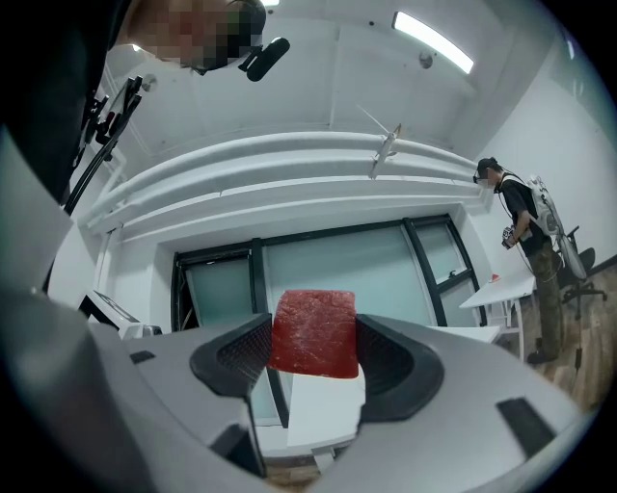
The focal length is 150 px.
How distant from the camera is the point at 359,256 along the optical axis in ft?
4.606

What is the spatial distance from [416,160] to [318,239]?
4.056 feet

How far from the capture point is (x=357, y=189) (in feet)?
4.140

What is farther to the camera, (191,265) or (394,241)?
(394,241)

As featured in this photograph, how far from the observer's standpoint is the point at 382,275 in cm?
134.6

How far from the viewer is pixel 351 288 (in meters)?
1.280

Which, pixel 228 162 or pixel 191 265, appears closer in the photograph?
pixel 228 162

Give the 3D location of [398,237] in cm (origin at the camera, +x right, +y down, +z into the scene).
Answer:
(101.2, -9.3, 152.8)

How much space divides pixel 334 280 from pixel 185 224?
4.660ft

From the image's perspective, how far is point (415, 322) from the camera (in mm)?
1187

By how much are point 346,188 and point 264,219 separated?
0.758m

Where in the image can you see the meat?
(313, 331)

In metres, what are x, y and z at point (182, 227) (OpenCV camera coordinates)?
(-1.115, -0.155, 1.026)

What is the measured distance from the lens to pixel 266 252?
1337mm

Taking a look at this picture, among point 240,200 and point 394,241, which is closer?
point 240,200

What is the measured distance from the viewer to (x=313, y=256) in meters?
1.368

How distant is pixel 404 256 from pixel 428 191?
2.900 feet

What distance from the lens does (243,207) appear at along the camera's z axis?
114.1 centimetres
